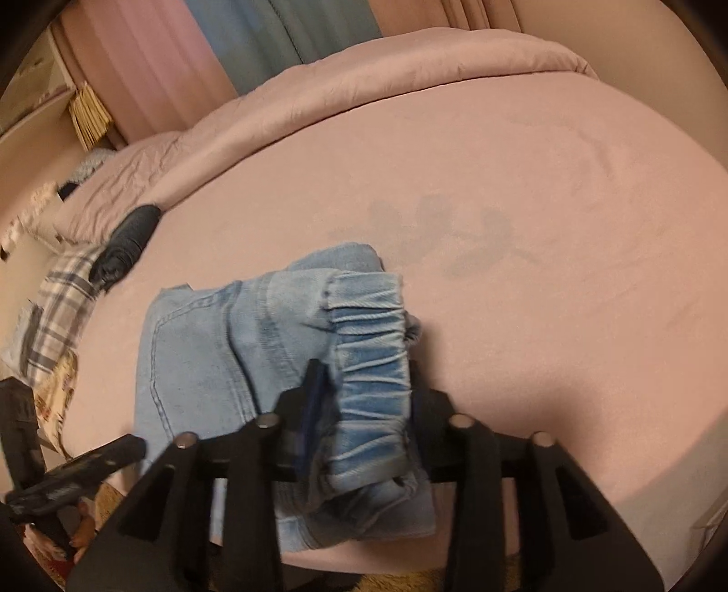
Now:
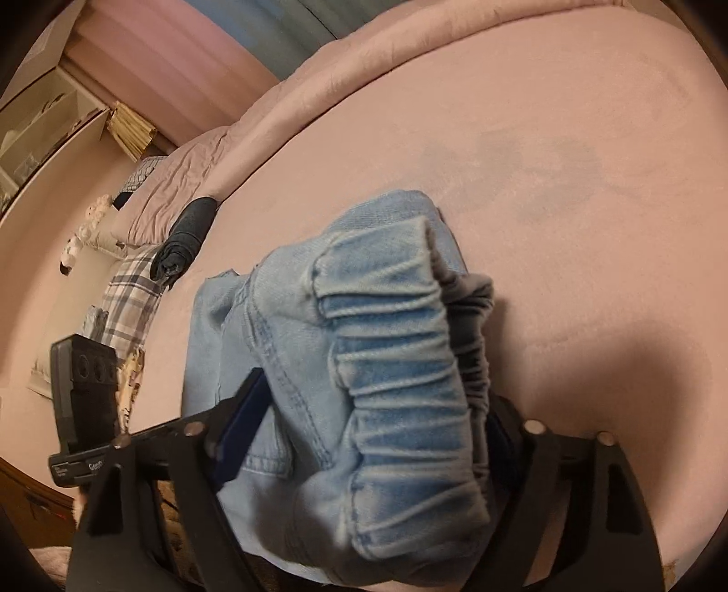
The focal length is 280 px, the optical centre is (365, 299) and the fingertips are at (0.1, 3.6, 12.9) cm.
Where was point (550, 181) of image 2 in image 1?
[472, 244]
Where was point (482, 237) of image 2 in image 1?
[413, 286]
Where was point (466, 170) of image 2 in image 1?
[406, 228]
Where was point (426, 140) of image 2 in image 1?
[374, 194]
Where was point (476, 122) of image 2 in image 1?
[419, 184]
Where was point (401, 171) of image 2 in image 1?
[351, 221]
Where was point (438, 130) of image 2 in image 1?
[385, 187]
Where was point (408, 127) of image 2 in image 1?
[358, 177]
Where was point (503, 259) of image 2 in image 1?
[429, 304]
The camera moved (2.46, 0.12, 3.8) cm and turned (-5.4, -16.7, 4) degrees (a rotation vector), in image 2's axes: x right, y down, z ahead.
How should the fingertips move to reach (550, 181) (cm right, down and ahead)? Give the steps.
Same point in image 1: (472, 244)
Lens distortion: too large to triangulate
Depth ~ 11.5 cm
Right of the camera ~ 9.9 cm
Down from the camera ~ -6.3 cm
From the fingertips = (right, down, depth) - fingertips = (9.9, -6.3, 11.5) - (0.1, 3.6, 12.9) = (9.8, -9.9, -1.4) cm
If I closed now, would that point be between the fingertips? no
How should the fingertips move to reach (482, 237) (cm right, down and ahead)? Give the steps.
Same point in image 1: (413, 286)
Lens distortion: too large to triangulate
Depth ~ 12.8 cm
Right of the camera ~ 5.8 cm
Down from the camera ~ -3.0 cm
From the fingertips = (right, down, depth) - fingertips = (5.8, -3.0, 12.8) - (0.1, 3.6, 12.9) = (5.7, -6.6, -0.1) cm
If I closed now, would that point be between the fingertips? no
